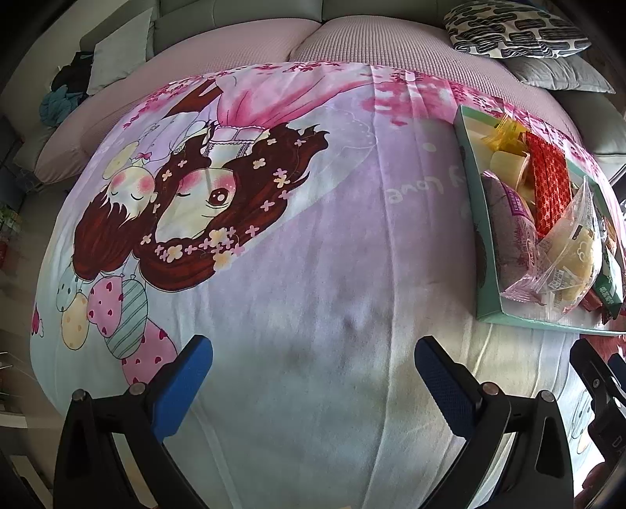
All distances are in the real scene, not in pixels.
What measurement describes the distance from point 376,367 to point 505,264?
112mm

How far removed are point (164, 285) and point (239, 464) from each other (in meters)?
0.149

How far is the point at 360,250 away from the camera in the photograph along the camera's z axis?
16.5 centimetres

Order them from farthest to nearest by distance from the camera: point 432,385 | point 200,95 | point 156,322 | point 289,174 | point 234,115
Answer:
point 200,95, point 234,115, point 289,174, point 156,322, point 432,385

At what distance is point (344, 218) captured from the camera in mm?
175

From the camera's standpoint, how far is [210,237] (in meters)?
0.181

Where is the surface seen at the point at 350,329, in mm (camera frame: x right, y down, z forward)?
(24, 38, 148)

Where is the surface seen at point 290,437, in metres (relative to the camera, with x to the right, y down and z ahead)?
(-0.014, 0.107, 0.126)

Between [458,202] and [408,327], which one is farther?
[458,202]

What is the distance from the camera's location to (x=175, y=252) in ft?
0.581

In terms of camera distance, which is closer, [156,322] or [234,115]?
[156,322]

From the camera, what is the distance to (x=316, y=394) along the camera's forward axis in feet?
0.444

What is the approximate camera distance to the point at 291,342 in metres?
0.149

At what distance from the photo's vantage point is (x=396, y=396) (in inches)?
5.12

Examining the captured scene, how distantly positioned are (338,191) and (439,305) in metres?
0.115

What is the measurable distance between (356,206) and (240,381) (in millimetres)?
151

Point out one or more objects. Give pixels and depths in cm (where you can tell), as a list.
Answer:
- shallow teal tray [483,250]: 14.1 cm
- cartoon-printed cloth [297,274]: 16.4 cm
- red checked packet [550,192]
- black-and-white patterned cushion [516,27]
- pink-covered sofa [352,42]
- purple wrapped cake [508,231]: 12.6 cm

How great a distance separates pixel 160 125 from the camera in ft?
0.781
